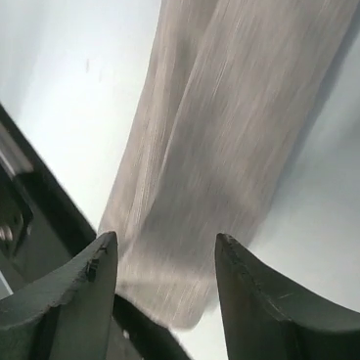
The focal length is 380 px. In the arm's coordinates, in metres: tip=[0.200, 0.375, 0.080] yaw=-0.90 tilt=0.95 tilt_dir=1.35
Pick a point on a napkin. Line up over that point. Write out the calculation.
Napkin: pixel (232, 105)
Where the gripper would land: (234, 209)
Error right in the picture ≈ 0.001 m
Error up in the picture ≈ 0.050 m
Picture right, in the arm's axes = (cos(yaw), sin(yaw)) = (cos(-0.90), sin(-0.90)) = (0.622, -0.783)
Picture up, in the arm's axes = (-sin(yaw), cos(yaw)) = (0.783, 0.622)
Move = error right × picture right + error up × picture up = 0.001 × (0.622, -0.783) + 0.050 × (0.783, 0.622) = (0.040, 0.030) m
New position = tip + move = (0.200, 0.375) + (0.040, 0.030) = (0.240, 0.405) m
Distance to move = √(0.040² + 0.030²) = 0.050 m
Lined up to begin with (within 0.02 m)? 0.050 ≥ 0.02, so no
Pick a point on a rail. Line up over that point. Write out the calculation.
Rail: pixel (5, 144)
Where the gripper would land: (234, 209)
Error right in the picture ≈ -0.254 m
Error up in the picture ≈ 0.021 m
Picture right, in the arm's axes = (cos(yaw), sin(yaw)) = (cos(-0.90), sin(-0.90)) = (0.622, -0.783)
Picture up, in the arm's axes = (-sin(yaw), cos(yaw)) = (0.783, 0.622)
Move = error right × picture right + error up × picture up = -0.254 × (0.622, -0.783) + 0.021 × (0.783, 0.622) = (-0.142, 0.212) m
New position = tip + move = (0.200, 0.375) + (-0.142, 0.212) = (0.058, 0.587) m
Distance to move = √((-0.142)² + 0.212²) = 0.255 m
Lined up to begin with (within 0.02 m)? 0.255 ≥ 0.02, so no
